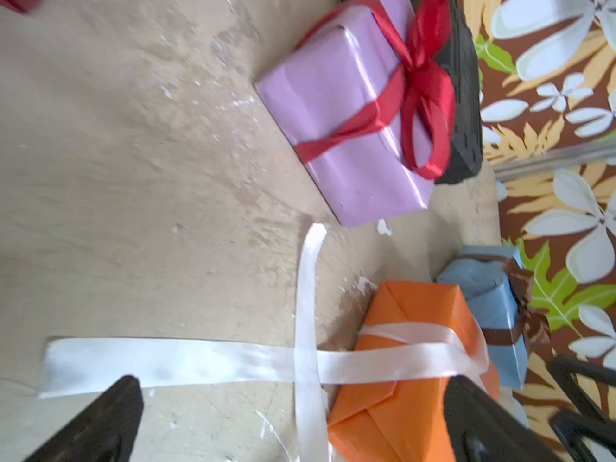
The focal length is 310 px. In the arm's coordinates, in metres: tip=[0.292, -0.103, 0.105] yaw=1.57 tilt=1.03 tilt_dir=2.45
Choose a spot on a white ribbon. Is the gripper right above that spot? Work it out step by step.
White ribbon: pixel (85, 365)
Going straight down, the gripper lands at: (164, 360)
Error right in the image ≈ -0.035 m
Error up in the image ≈ 0.002 m
Image right, in the arm's axes = (cos(yaw), sin(yaw)) = (cos(1.57), sin(1.57)) = (0.001, 1.000)
Image up, in the arm's axes = (-sin(yaw), cos(yaw)) = (-1.000, 0.001)
Move = error right × image right + error up × image up = -0.035 × (0.001, 1.000) + 0.002 × (-1.000, 0.001) = (-0.002, -0.035) m
Target = tip + move = (0.292, -0.103) + (-0.002, -0.035) = (0.290, -0.138) m
Length of the move = √((-0.002)² + (-0.035)²) = 0.035 m
Lined up (within 0.02 m)? 0.035 ≥ 0.02, so no
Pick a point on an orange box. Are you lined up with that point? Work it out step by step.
Orange box: pixel (388, 434)
Going straight down, the gripper lands at: (164, 360)
Error right in the image ≈ 0.127 m
Error up in the image ≈ -0.050 m
Image right, in the arm's axes = (cos(yaw), sin(yaw)) = (cos(1.57), sin(1.57)) = (0.001, 1.000)
Image up, in the arm's axes = (-sin(yaw), cos(yaw)) = (-1.000, 0.001)
Move = error right × image right + error up × image up = 0.127 × (0.001, 1.000) + (-0.050) × (-1.000, 0.001) = (0.050, 0.127) m
Target = tip + move = (0.292, -0.103) + (0.050, 0.127) = (0.342, 0.024) m
Length of the move = √(0.050² + 0.127²) = 0.136 m
Lined up (within 0.02 m)? 0.136 ≥ 0.02, so no
